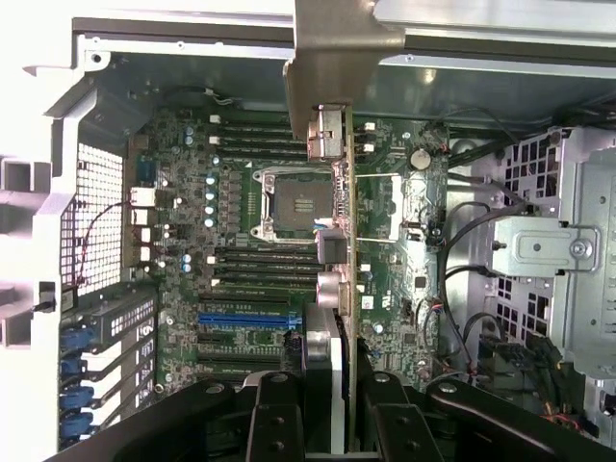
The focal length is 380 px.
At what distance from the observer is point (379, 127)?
373 mm

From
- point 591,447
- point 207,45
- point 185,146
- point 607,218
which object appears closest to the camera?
point 591,447

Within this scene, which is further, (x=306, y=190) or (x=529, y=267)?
(x=306, y=190)

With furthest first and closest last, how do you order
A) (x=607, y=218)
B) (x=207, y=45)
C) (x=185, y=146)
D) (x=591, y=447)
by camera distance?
(x=185, y=146) > (x=607, y=218) > (x=207, y=45) > (x=591, y=447)

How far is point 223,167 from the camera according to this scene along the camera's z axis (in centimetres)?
37.3

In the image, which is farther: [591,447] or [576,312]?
[576,312]

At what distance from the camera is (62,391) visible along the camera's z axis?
0.25 m

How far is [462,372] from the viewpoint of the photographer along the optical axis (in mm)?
374

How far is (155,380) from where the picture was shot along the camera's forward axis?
38.1 centimetres

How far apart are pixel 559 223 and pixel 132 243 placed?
0.37 m

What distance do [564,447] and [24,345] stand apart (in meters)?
0.43

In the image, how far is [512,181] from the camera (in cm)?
37.4

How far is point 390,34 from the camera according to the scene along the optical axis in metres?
0.09

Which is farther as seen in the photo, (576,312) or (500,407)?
(576,312)

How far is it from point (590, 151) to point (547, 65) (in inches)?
4.45

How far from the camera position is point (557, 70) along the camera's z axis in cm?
23.0

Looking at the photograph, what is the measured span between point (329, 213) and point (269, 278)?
88 millimetres

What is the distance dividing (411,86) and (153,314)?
1.011 feet

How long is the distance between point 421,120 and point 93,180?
0.977 feet

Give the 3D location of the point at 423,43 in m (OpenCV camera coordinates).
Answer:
(0.070, -0.115, 0.225)

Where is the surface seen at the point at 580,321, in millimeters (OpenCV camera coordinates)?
(225, 71, 308)

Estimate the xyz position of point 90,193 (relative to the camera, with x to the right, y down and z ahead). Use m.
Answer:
(-0.163, -0.031, 0.284)

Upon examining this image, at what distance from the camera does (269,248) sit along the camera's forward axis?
0.38 metres
